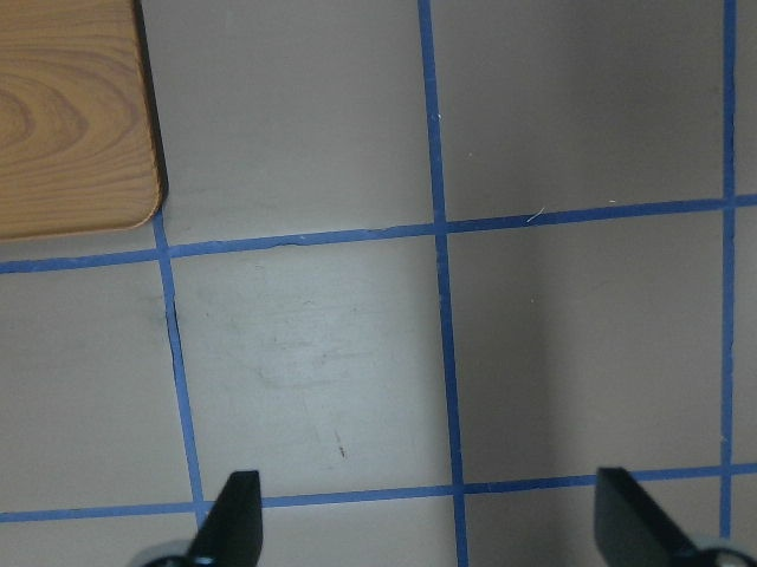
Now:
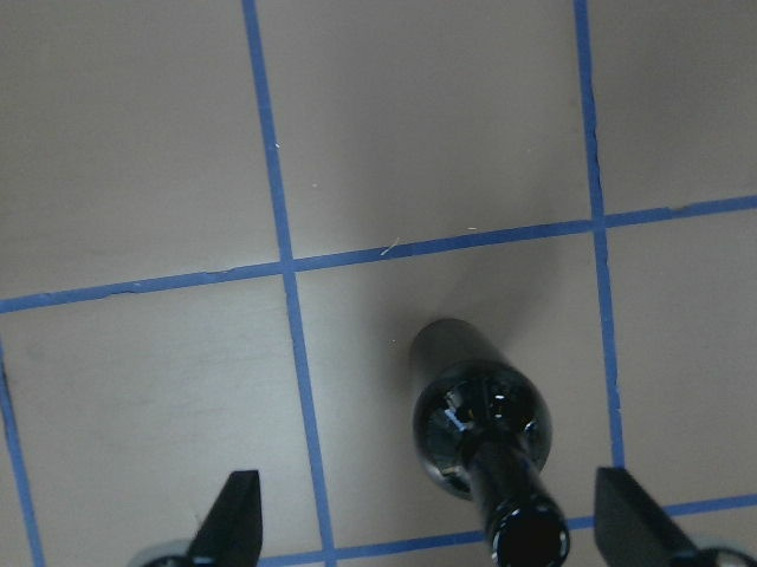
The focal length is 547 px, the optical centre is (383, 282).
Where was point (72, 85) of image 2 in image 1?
[256, 52]
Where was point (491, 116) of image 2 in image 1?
[639, 98]
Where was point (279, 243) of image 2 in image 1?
[434, 207]
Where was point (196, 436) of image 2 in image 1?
[346, 377]
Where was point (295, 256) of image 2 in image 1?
[447, 219]
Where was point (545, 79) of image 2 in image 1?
[692, 67]
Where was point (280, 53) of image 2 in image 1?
[450, 31]
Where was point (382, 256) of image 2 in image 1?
[528, 223]
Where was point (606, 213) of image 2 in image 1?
[737, 193]
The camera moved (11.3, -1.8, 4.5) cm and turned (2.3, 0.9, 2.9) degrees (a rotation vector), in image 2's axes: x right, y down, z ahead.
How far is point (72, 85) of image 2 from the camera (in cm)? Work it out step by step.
In image 1: (256, 52)
Lens distortion: small
With the camera's turn undone = (256, 52) rotated by (-2.3, -0.9, -2.9) degrees = (238, 83)
Disparity in x = 238 - 72 = 166 px
Pixels from centre = 238 - 383 = -145 px
Depth = (focal length * move right - pixels from centre * move ahead) / disparity = (547 * 11.3 - (-145) * 4.5) / 166 = (6181.1 - (-652.5)) / 166 = 6833.6 / 166 = 41.2 cm
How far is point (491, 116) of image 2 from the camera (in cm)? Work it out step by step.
In image 1: (639, 98)
Lens distortion: small
With the camera's turn undone = (639, 98) rotated by (-2.3, -0.9, -2.9) degrees = (617, 111)
Disparity in x = 617 - 491 = 126 px
Pixels from centre = 617 - 383 = 234 px
Depth = (focal length * move right - pixels from centre * move ahead) / disparity = (547 * 11.3 - 234 * 4.5) / 126 = (6181.1 - 1053) / 126 = 5128.1 / 126 = 40.7 cm
